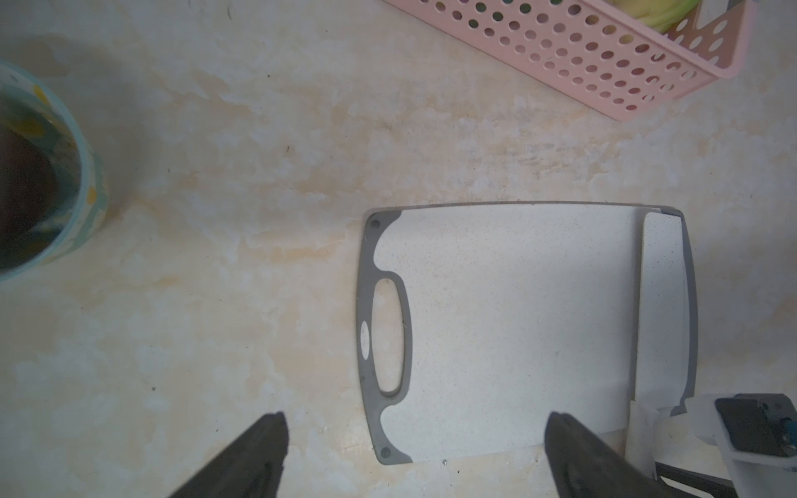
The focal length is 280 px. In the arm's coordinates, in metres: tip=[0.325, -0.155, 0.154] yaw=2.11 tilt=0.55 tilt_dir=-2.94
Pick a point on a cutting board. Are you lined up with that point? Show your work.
Cutting board: at (516, 281)
Going straight down, the gripper lands at: (370, 330)
Gap right in the picture ~ 0.131 m
Gap up in the picture ~ 0.037 m
Picture right, in the arm's axes = (cos(yaw), sin(yaw)) = (cos(2.11), sin(2.11)) = (-0.513, 0.858)
Picture up, in the arm's axes = (-sin(yaw), cos(yaw)) = (-0.858, -0.513)
Move = gap right * picture right + gap up * picture up = 0.131 * (-0.513, 0.858) + 0.037 * (-0.858, -0.513) = (-0.099, 0.093) m
Goal = tip + move = (0.325, -0.155) + (-0.099, 0.093) = (0.226, -0.062) m
Length of the move = sqrt((-0.099)**2 + 0.093**2) = 0.136 m
Lined up (within 0.02 m)? 0.136 >= 0.02, so no
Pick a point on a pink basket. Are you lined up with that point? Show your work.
Pink basket: at (624, 68)
Going straight down, the gripper lands at: (370, 330)
Gap right in the picture ~ 0.189 m
Gap up in the picture ~ 0.193 m
Picture right, in the arm's axes = (cos(yaw), sin(yaw)) = (cos(2.11), sin(2.11)) = (-0.513, 0.858)
Picture up, in the arm's axes = (-sin(yaw), cos(yaw)) = (-0.858, -0.513)
Move = gap right * picture right + gap up * picture up = 0.189 * (-0.513, 0.858) + 0.193 * (-0.858, -0.513) = (-0.263, 0.063) m
Goal = tip + move = (0.325, -0.155) + (-0.263, 0.063) = (0.062, -0.092) m
Length of the move = sqrt((-0.263)**2 + 0.063**2) = 0.270 m
Lined up (within 0.02 m)? 0.270 >= 0.02, so no
